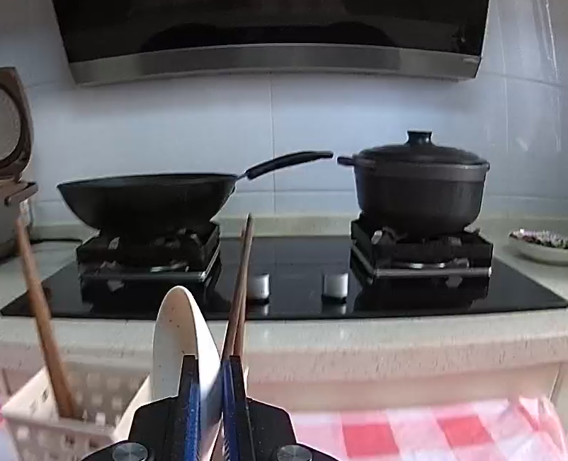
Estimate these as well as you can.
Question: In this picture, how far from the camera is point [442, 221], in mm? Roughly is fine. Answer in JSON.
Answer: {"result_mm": 647}

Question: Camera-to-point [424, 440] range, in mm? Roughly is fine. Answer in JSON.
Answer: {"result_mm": 411}

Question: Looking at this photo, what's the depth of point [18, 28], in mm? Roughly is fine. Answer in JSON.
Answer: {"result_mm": 890}

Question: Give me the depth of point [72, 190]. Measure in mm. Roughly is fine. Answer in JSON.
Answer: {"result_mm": 620}

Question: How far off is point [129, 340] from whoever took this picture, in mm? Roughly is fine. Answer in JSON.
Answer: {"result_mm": 443}

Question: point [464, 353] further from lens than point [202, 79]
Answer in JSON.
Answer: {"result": false}

